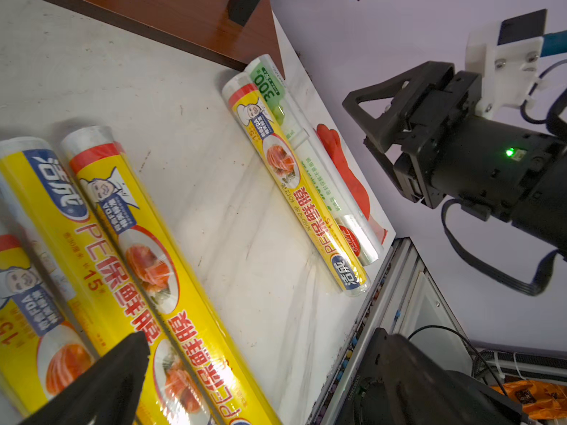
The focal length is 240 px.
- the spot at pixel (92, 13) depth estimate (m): 0.229
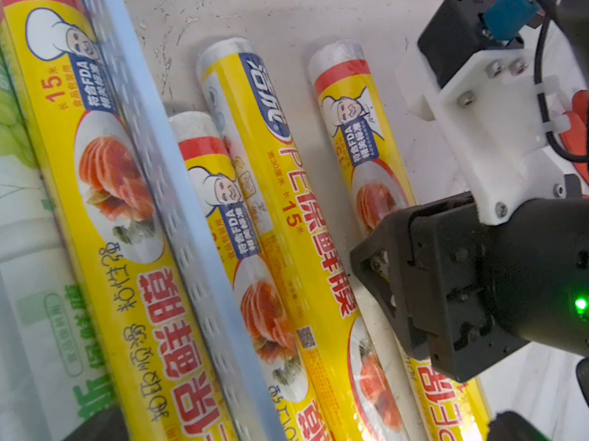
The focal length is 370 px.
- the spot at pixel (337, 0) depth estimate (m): 0.302
